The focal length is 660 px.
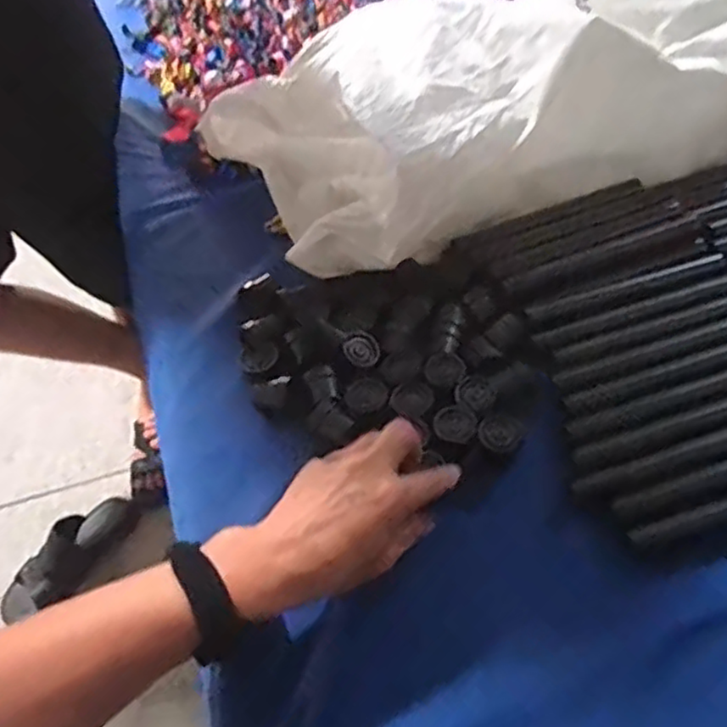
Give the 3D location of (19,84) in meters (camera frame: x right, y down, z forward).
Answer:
(-0.636, -0.518, 1.289)

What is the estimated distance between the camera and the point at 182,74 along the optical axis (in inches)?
41.60

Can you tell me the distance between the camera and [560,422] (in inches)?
21.16

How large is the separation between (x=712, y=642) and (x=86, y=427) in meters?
1.44

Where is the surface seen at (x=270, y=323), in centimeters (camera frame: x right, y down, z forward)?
(-8.7, -3.8, 63.6)

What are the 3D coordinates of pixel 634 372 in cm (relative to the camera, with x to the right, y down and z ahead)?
(23.7, 0.8, 56.5)

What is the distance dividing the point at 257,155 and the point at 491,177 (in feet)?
0.92

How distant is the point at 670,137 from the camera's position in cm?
69.5

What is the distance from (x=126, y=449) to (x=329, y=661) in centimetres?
114.4

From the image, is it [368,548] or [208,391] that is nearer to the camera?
[368,548]

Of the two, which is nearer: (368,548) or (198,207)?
(368,548)

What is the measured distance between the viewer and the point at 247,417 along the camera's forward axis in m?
0.59

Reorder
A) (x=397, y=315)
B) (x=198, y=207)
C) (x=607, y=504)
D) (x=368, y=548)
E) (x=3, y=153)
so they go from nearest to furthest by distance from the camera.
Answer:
(x=368, y=548)
(x=607, y=504)
(x=397, y=315)
(x=198, y=207)
(x=3, y=153)

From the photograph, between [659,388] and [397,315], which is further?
[397,315]

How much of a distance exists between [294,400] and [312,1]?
883 mm

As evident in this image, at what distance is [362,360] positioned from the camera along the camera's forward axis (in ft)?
1.93

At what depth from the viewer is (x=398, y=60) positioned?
606 millimetres

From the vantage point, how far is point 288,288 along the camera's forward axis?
0.67 metres

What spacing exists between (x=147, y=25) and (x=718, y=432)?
121.6 centimetres

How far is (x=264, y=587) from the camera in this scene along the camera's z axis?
0.40 metres

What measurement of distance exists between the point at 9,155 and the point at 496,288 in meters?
1.17

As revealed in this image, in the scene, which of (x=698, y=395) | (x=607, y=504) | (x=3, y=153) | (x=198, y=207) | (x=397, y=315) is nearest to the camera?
(x=607, y=504)

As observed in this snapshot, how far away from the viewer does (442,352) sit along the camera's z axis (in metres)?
0.59
